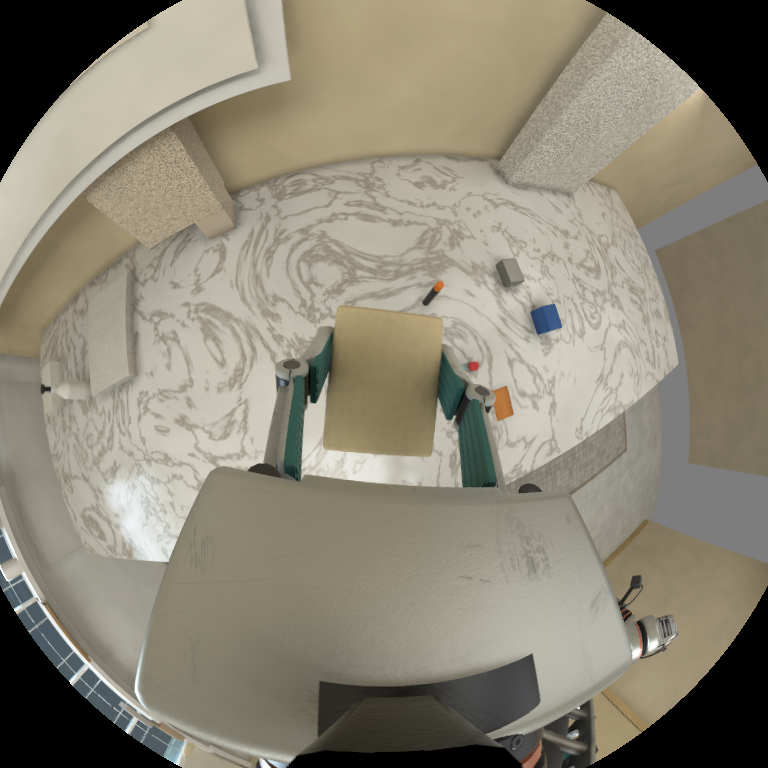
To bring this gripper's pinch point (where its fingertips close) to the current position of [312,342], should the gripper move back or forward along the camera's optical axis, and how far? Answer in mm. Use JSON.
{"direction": "back", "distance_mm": 21}

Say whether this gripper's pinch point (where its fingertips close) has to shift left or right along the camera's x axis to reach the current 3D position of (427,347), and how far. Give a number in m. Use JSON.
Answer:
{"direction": "right", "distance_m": 0.027}

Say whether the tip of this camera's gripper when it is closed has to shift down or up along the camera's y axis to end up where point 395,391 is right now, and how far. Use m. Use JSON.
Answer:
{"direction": "down", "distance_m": 0.020}

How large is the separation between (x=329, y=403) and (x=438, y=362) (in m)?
0.073

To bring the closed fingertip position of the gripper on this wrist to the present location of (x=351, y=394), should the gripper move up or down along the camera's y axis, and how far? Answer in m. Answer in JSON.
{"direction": "down", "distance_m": 0.022}

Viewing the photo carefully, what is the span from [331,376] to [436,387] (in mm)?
66

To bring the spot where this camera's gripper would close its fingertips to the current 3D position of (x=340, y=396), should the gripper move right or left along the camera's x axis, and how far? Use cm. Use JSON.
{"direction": "left", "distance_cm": 2.7}

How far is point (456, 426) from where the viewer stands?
0.142 m

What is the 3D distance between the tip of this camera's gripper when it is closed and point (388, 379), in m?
0.018

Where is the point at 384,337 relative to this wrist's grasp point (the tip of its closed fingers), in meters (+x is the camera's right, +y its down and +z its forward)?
(0.000, -0.014, -0.012)

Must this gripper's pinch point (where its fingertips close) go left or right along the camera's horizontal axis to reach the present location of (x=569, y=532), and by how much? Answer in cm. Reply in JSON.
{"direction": "right", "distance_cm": 4.5}

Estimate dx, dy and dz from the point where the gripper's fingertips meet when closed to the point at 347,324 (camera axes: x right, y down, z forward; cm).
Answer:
(-2.3, -2.2, -1.4)

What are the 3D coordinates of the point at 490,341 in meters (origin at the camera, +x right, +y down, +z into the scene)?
(0.306, -0.122, 0.702)

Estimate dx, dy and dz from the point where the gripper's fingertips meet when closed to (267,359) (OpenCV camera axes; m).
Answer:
(-0.304, -0.049, 0.461)

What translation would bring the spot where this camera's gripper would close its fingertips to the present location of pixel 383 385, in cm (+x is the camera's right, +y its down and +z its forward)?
(-0.1, 1.6, -1.3)

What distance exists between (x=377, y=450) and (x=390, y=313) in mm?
86

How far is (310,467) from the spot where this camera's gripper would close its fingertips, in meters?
0.554

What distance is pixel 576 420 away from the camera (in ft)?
2.410

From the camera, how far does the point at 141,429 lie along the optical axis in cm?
57.4

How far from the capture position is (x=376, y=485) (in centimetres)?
6.1
